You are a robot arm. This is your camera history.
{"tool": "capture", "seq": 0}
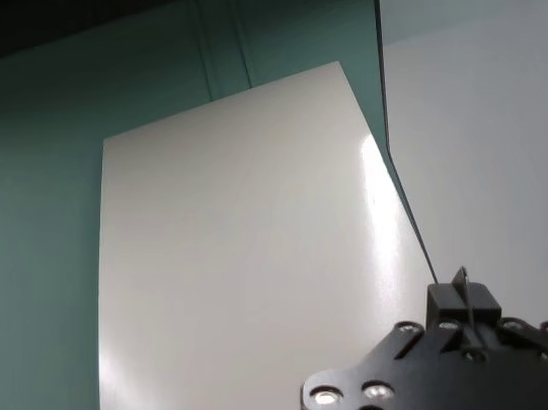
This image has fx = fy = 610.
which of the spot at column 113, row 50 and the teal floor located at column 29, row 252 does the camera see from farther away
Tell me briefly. Probably the spot at column 113, row 50.
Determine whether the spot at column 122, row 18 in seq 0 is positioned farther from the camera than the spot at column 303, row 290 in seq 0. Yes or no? Yes
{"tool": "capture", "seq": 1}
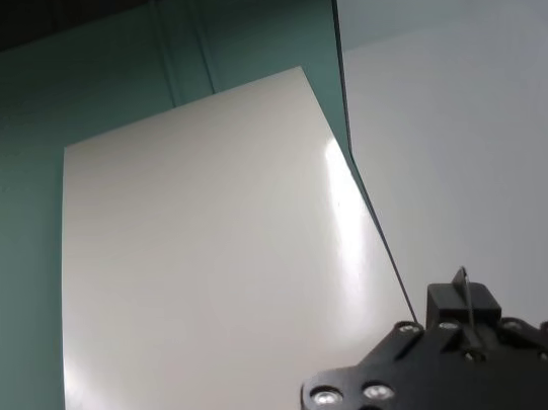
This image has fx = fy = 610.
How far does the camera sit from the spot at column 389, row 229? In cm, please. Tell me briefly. It's about 103 cm away.
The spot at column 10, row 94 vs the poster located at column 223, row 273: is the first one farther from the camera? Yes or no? Yes
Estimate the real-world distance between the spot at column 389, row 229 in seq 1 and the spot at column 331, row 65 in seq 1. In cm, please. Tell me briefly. Around 137 cm.
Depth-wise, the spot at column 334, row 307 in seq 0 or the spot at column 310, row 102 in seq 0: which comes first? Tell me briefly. Going with the spot at column 334, row 307 in seq 0.
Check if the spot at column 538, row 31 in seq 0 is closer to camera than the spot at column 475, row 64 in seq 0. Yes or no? Yes
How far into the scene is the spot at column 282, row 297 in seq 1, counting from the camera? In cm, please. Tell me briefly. 162 cm or so.
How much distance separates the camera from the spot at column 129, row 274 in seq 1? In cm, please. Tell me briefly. Roughly 180 cm.
